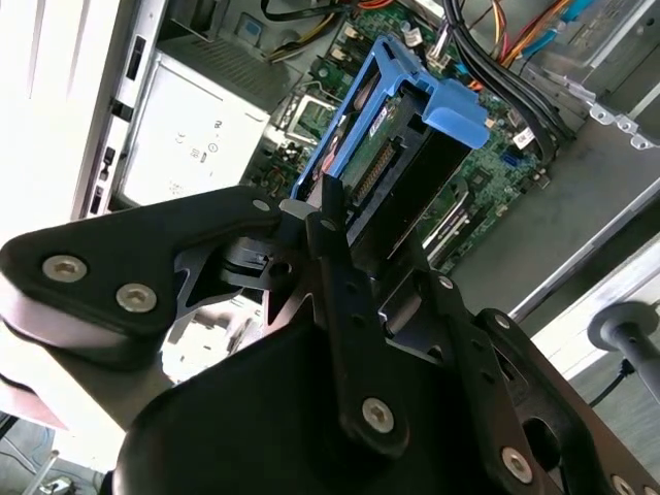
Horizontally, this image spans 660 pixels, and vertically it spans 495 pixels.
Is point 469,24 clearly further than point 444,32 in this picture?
Yes

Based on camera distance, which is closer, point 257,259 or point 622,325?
point 257,259

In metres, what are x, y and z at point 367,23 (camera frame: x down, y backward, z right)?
(-0.195, -0.356, 0.034)

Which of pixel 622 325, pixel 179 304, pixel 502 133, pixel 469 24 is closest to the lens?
pixel 179 304

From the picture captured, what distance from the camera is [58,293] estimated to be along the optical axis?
63mm

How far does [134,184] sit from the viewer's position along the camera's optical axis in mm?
302

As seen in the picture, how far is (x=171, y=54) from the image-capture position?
10.02 inches

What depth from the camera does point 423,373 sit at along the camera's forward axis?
8.6 cm

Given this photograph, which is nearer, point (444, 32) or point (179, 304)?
point (179, 304)

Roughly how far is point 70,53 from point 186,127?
7.5cm

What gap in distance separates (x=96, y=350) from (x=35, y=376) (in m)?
0.014

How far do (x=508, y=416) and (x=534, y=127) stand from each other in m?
0.303

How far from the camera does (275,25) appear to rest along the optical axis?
371 millimetres

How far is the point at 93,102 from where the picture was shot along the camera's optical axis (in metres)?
0.255

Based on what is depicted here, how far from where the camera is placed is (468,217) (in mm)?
437

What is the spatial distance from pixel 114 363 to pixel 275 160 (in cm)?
37.9

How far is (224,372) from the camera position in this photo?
0.220 feet

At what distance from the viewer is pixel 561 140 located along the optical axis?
334 millimetres

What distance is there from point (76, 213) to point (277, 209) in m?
0.258

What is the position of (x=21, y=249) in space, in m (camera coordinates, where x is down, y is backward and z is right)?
(0.001, -0.067, -0.051)

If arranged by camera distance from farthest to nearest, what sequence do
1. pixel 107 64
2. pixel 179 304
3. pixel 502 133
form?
pixel 502 133, pixel 107 64, pixel 179 304

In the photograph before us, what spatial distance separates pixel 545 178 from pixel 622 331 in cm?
25.3

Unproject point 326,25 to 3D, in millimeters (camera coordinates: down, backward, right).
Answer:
(-191, -353, -2)
